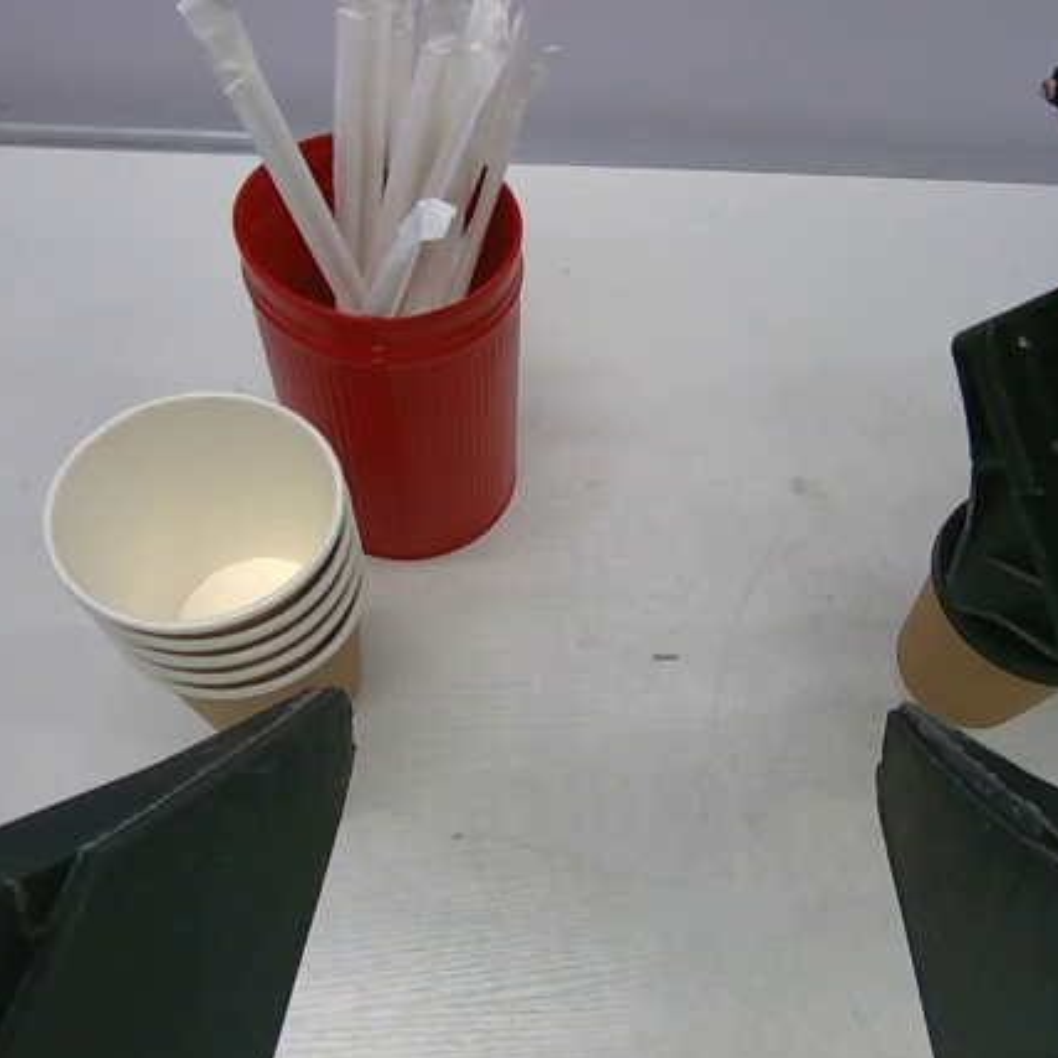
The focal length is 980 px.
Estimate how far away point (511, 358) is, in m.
0.401
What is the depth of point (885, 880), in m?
0.415
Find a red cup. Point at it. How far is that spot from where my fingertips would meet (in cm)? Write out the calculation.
Where the fingertips would meet: at (611, 718), depth ≈ 14.9 cm
Red cup: at (410, 397), depth ≈ 36.7 cm
Ahead = object depth - fingertip depth = 36.7 - 14.9 = 21.8 cm
Right of the fingertips ≈ -8.3 cm
Down from the fingertips ≈ -9.6 cm
Total distance = √(ahead² + right² + down²) = √(21.8² + (-8.3)² + (-9.6)²) = 25.2 cm
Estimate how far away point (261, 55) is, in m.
0.574
